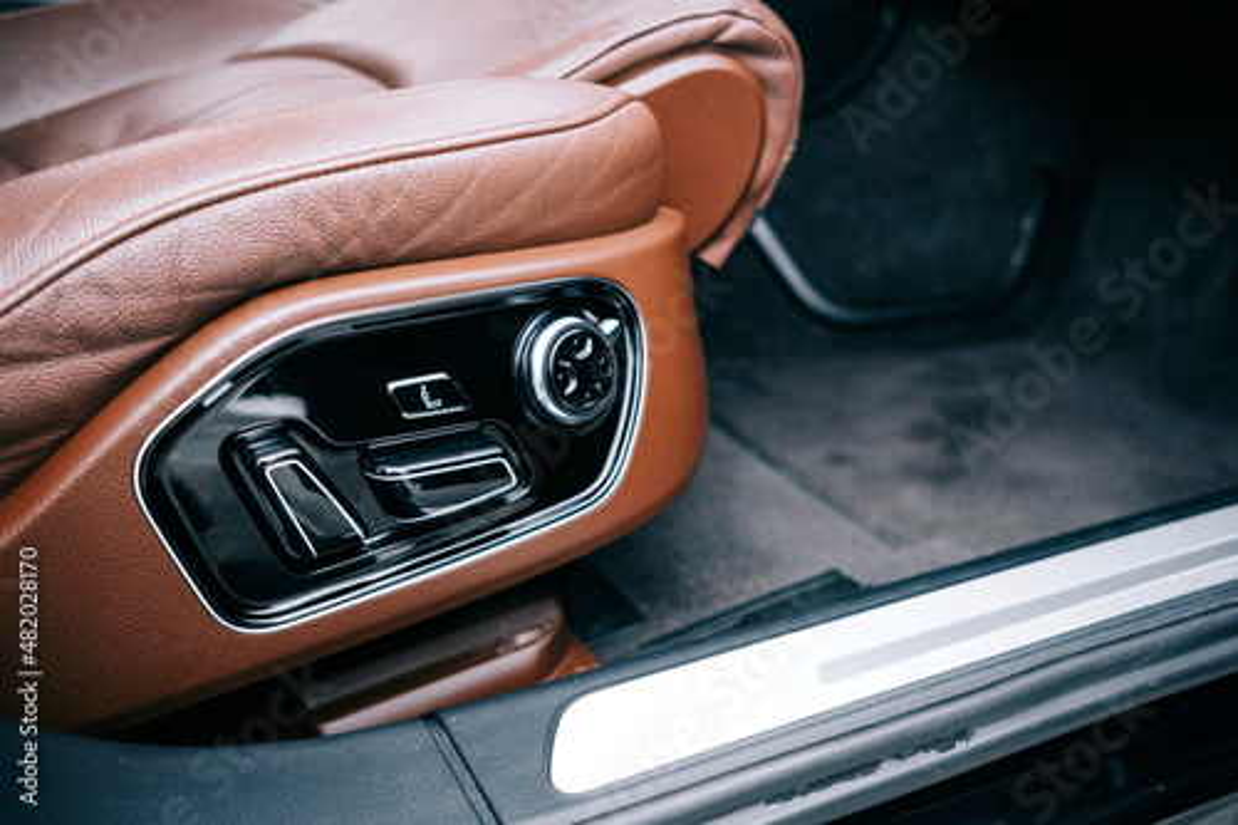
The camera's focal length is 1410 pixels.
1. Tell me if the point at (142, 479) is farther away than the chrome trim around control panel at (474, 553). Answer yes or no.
no
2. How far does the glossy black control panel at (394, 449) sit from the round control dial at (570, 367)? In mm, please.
73 millimetres
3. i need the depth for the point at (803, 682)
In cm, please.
49.4 centimetres
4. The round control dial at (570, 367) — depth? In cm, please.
52.7 centimetres
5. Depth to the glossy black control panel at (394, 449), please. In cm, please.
50.2 centimetres
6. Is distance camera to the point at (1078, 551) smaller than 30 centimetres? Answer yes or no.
no
